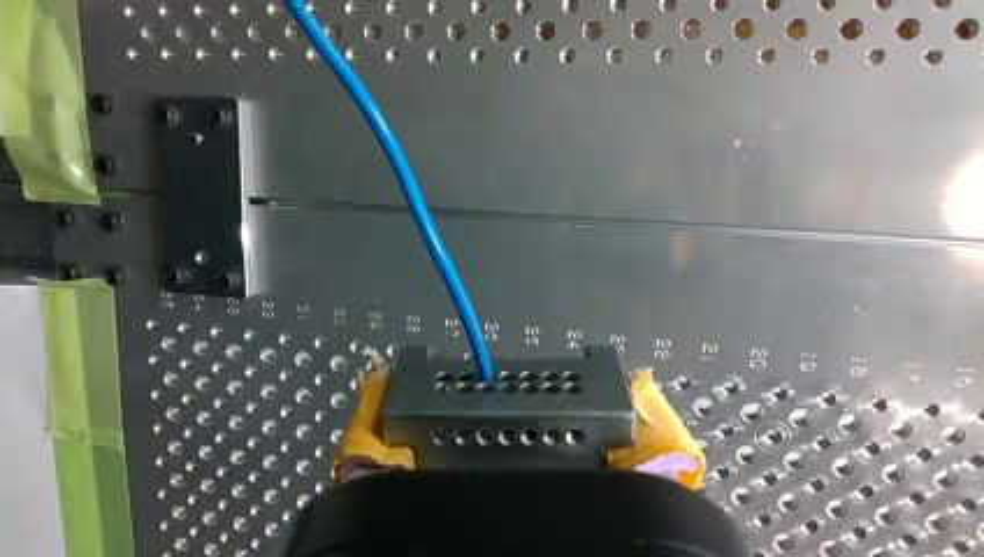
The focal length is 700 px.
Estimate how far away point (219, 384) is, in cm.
37.9
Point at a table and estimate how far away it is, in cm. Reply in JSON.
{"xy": [741, 288], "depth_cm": 30.1}
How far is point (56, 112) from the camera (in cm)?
36.6
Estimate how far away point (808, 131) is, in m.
0.282
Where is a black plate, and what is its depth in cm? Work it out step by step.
Position in the image: (198, 198)
Edge pixels: (194, 97), (200, 292)
Size in the image = √((200 - 194)² + (292 - 97)²) = 195 px
Physical size ≈ 9.8 cm
Distance = focal length × physical size / size in the image = 700 × 9.8 / 195 = 35.2 cm
